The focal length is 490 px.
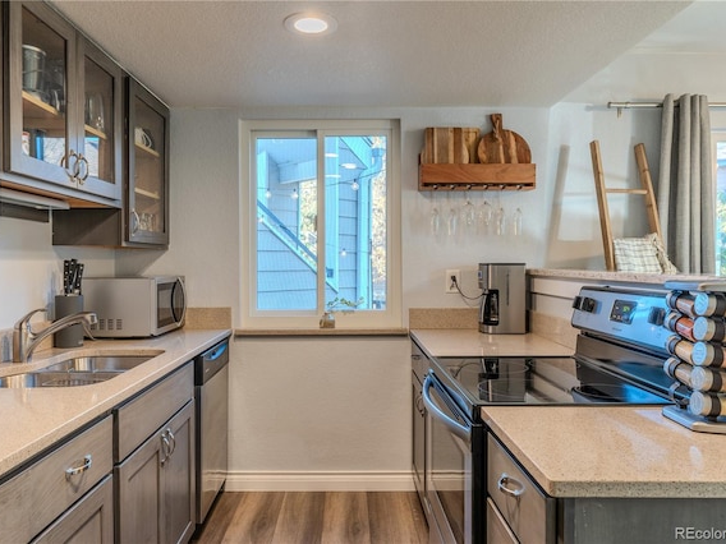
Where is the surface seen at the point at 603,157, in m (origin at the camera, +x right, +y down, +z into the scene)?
(1.38, -0.65, 2.84)

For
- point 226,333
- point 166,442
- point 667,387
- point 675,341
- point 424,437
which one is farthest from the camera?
point 226,333

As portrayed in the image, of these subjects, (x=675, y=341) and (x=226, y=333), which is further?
(x=226, y=333)

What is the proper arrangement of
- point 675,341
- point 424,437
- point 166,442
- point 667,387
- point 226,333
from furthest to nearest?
point 226,333
point 424,437
point 166,442
point 667,387
point 675,341

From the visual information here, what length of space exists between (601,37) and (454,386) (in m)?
1.40

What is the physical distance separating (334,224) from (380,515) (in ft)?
5.07

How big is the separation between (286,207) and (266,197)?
131mm

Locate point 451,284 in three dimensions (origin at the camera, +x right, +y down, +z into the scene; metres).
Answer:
(0.49, 0.07, 2.73)

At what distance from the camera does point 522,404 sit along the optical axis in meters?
1.25

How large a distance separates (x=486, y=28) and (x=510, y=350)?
1249mm

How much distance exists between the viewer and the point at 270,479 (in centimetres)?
266

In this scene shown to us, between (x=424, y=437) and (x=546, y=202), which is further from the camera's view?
(x=546, y=202)

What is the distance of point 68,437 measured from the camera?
1.09 metres

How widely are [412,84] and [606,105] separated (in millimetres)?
1265

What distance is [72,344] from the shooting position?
77.7 inches

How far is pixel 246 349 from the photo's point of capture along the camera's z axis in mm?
2674

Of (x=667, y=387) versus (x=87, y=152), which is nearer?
(x=667, y=387)

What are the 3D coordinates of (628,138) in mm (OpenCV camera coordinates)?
(1516, -764, 2845)

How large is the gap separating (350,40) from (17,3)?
1047 mm

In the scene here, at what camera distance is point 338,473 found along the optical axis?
105 inches

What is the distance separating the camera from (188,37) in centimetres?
178

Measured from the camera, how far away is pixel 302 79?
2.23 metres

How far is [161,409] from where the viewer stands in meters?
1.67
